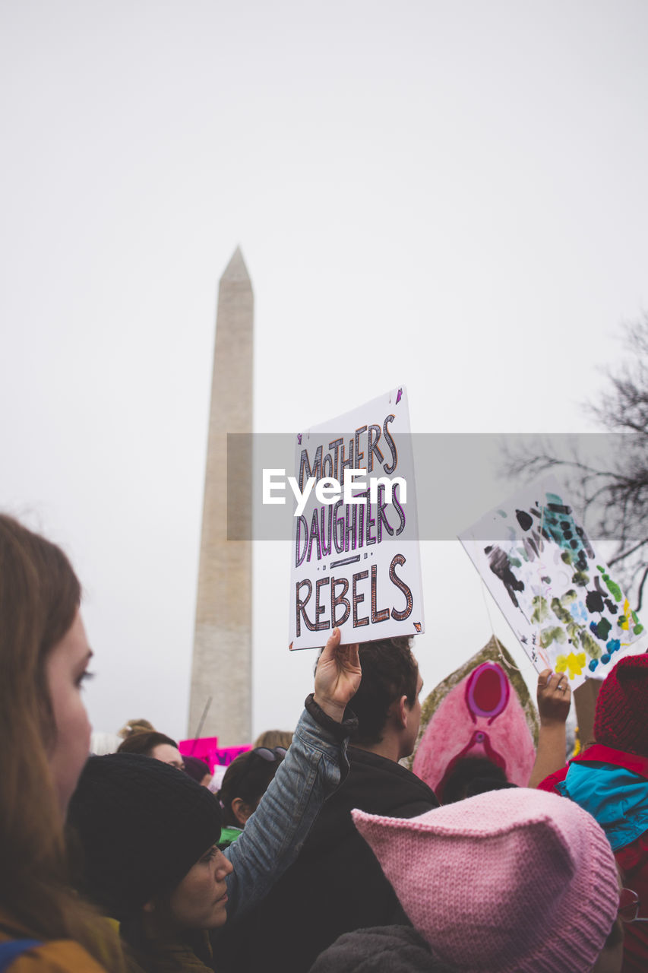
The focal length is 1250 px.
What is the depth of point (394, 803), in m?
2.78
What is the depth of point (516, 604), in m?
3.90
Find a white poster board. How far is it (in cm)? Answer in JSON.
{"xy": [354, 527], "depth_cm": 312.7}
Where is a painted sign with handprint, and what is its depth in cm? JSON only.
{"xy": [553, 584], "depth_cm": 406.6}
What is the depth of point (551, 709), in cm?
338.8
